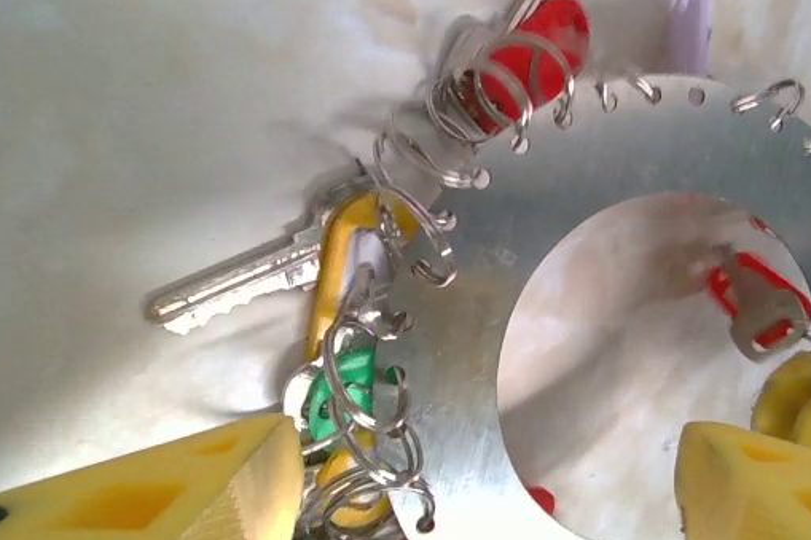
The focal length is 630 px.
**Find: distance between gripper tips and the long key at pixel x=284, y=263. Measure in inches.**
2.2 in

